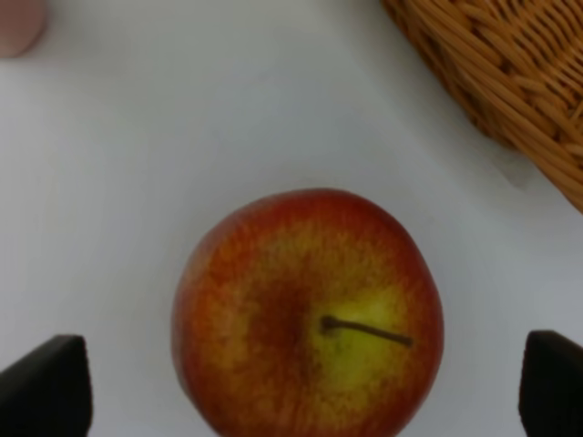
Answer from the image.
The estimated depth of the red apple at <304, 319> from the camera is 0.141 m.
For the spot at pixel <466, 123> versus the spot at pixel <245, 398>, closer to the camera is the spot at pixel <245, 398>.
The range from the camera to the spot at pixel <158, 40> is 0.197 m.
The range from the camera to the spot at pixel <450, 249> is 0.227 m.
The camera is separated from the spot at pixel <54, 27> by 0.188 m.
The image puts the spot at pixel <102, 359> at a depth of 0.189 m.
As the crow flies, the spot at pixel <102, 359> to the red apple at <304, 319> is 0.086 m.
